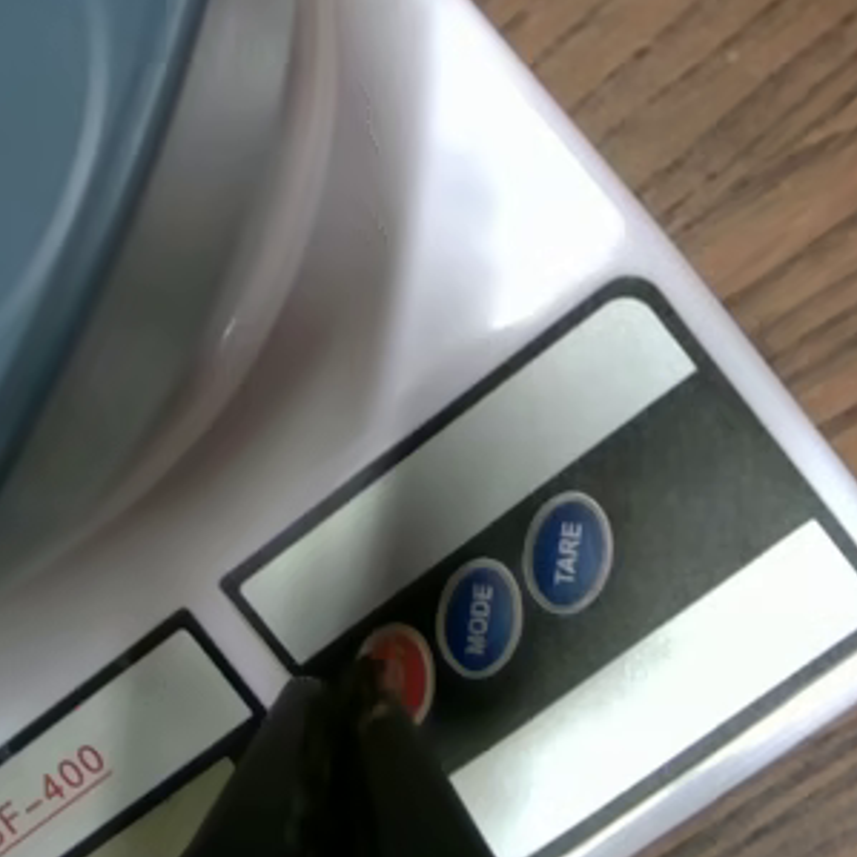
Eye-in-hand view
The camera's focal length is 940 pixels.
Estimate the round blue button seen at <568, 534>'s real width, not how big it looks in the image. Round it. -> 1 centimeter
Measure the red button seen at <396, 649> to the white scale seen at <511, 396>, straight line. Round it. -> 4 centimeters
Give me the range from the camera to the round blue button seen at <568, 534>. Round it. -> 12 centimeters
